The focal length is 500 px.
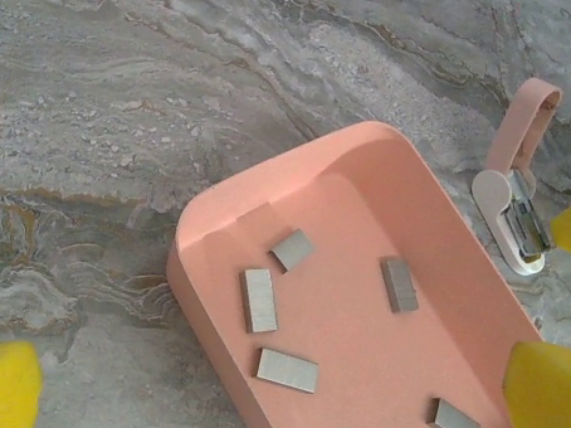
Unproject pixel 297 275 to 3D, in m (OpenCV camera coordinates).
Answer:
(0.005, 0.028, 0.233)

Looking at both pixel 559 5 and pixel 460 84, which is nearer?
pixel 460 84

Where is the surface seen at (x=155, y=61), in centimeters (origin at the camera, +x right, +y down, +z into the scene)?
(-6.6, -7.8, 24.4)

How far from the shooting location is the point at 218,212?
217 millimetres

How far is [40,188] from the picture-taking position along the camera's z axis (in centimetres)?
19.8

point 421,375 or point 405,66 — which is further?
point 405,66

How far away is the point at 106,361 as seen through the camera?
7.35 inches

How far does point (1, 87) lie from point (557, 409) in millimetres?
224

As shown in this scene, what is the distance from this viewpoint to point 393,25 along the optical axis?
341mm

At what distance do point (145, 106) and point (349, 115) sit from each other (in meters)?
0.120

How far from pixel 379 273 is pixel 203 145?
0.359 feet

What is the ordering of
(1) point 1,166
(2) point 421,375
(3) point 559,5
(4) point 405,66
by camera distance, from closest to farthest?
1. (1) point 1,166
2. (2) point 421,375
3. (4) point 405,66
4. (3) point 559,5

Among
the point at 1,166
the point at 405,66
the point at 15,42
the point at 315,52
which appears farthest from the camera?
the point at 405,66

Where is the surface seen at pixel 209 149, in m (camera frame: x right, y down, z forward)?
(-0.037, -0.032, 0.240)

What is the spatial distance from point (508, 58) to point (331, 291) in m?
0.270

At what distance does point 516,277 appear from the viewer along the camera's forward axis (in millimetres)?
302

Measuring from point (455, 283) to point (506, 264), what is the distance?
0.074 metres

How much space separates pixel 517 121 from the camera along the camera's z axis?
28.3cm

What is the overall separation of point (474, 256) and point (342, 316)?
68 mm

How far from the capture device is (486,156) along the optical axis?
33.0 centimetres

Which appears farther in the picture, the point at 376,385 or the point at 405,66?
the point at 405,66

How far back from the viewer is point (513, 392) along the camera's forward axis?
3.70 inches

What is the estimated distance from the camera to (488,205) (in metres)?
0.301
